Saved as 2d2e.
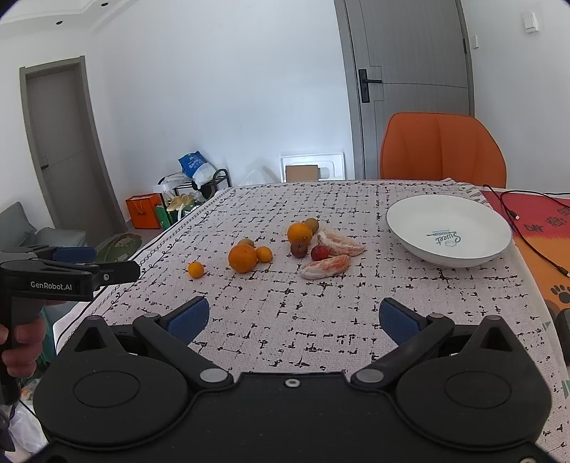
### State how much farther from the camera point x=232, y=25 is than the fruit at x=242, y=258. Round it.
1.1 metres behind.

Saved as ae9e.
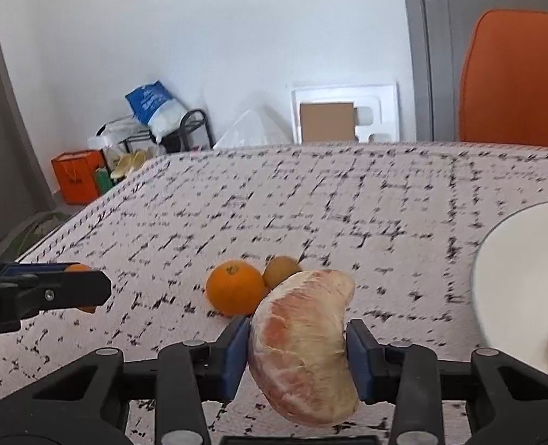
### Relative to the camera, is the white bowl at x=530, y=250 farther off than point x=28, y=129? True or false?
False

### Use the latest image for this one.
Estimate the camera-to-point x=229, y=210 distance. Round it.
Around 0.4 metres.

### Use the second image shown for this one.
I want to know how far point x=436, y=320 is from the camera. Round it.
I'd say 0.2 metres.

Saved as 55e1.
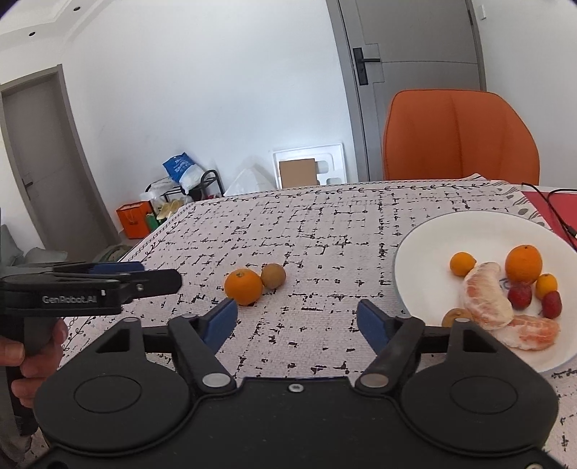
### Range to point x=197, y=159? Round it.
Around 1.9 metres.

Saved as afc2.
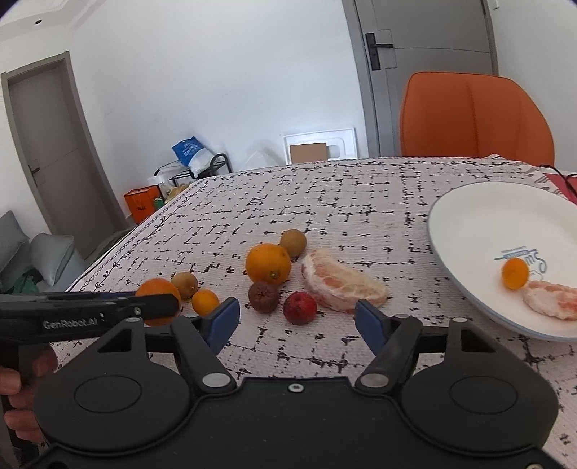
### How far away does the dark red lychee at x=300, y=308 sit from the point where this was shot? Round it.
The dark red lychee at x=300, y=308 sits about 0.2 metres away.

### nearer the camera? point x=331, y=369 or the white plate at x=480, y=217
Point x=331, y=369 is nearer the lens.

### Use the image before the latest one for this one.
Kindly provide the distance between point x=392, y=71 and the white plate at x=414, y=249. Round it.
I'd say 1.5 metres.

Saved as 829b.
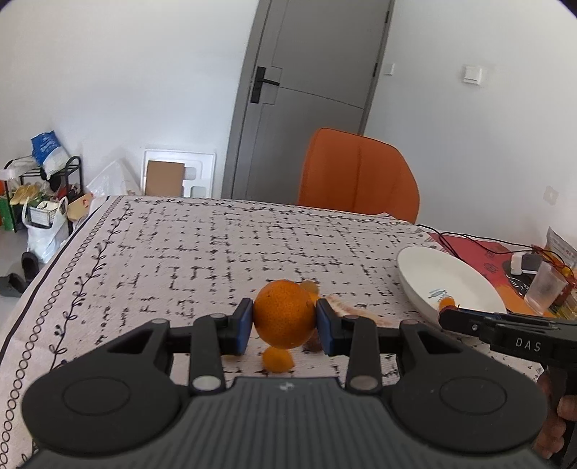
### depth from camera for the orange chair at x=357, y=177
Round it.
The camera is 0.9 metres from the orange chair at x=357, y=177.

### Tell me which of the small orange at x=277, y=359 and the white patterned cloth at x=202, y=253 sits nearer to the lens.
The small orange, it seems.

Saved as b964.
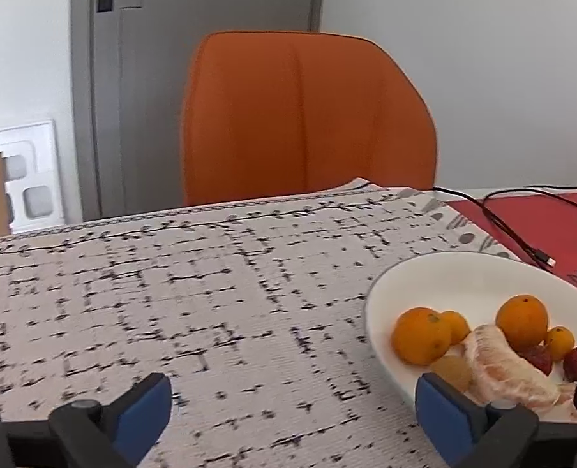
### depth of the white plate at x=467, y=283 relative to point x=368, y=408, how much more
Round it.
0.1 metres, approximately.

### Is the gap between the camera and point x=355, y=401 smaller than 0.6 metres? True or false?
True

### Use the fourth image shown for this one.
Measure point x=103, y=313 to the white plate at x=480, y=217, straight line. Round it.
Roughly 0.3 metres.

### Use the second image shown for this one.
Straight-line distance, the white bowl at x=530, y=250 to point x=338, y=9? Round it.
Approximately 1.5 metres.

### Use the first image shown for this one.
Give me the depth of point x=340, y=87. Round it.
It's about 1.6 metres away.

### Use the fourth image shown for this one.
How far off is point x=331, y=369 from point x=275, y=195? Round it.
Looks like 0.3 metres.

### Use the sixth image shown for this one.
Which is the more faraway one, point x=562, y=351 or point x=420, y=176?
The more distant is point x=420, y=176.

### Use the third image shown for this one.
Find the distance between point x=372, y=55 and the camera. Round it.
About 1.2 metres from the camera.

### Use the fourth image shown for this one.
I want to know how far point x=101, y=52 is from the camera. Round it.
About 1.5 metres.

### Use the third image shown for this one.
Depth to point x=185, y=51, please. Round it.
It's 1.5 metres away.

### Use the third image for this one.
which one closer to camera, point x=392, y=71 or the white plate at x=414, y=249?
The white plate at x=414, y=249 is the nearer one.

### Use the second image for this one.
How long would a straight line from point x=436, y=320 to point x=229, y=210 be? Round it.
approx 0.2 metres

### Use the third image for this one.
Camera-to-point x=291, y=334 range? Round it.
Estimated at 0.2 metres.

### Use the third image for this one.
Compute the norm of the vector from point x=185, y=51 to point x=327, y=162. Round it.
Approximately 1.3 metres.

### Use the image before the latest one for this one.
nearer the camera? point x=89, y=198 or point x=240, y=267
Closer: point x=240, y=267

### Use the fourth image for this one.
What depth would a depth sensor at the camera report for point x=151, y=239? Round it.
0.4 metres, roughly.

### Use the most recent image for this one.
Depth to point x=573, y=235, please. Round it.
Its depth is about 0.5 metres.

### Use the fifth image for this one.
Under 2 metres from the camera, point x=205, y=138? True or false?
True

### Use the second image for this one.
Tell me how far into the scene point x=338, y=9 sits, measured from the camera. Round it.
That's 1.5 metres.

